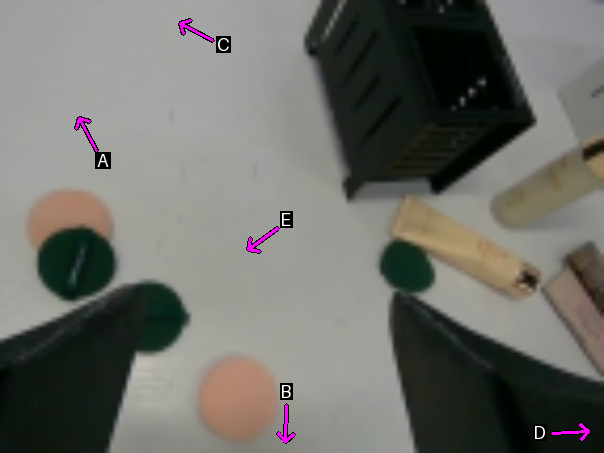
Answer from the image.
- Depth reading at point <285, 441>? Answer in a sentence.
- The z-distance from the camera to point <285, 441> is 0.335 m.
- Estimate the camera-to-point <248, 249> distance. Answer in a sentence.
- Along the camera's viewing axis, point <248, 249> is 0.384 m out.
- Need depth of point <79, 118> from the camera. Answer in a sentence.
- The range from the camera to point <79, 118> is 0.378 m.
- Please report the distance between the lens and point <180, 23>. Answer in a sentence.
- The distance from the camera to point <180, 23> is 0.451 m.
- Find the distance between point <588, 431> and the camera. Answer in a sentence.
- The distance between the lens and point <588, 431> is 0.053 m.
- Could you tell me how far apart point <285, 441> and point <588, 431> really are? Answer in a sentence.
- From point <285, 441> to point <588, 431> it is 0.317 m.
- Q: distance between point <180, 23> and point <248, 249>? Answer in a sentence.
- From point <180, 23> to point <248, 249> it is 0.239 m.
